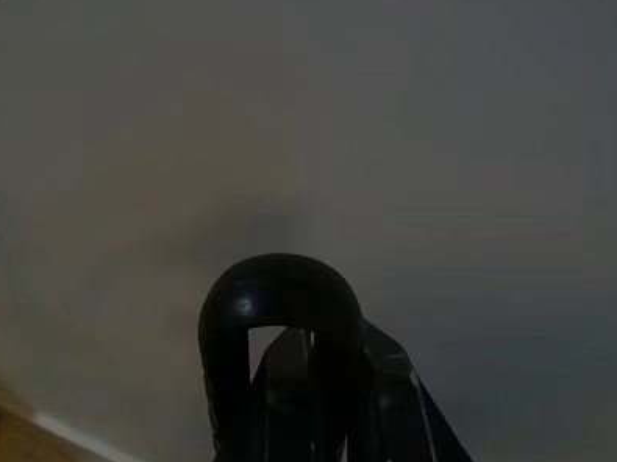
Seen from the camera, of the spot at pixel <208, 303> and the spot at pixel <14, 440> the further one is the spot at pixel <14, 440>.
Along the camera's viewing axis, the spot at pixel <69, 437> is 0.780 meters out.
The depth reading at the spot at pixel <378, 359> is 0.084 meters.
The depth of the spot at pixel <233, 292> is 0.082 meters.
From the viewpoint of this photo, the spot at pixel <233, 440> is 0.076 meters away.
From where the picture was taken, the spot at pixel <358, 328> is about 0.083 meters away.
